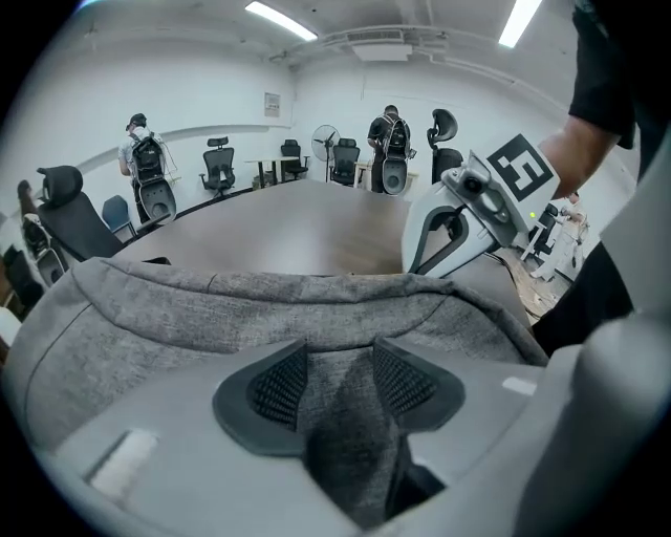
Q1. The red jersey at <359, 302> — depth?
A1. The camera can't see the red jersey from here.

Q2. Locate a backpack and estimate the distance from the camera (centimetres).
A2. <262, 305>, 11.4 cm

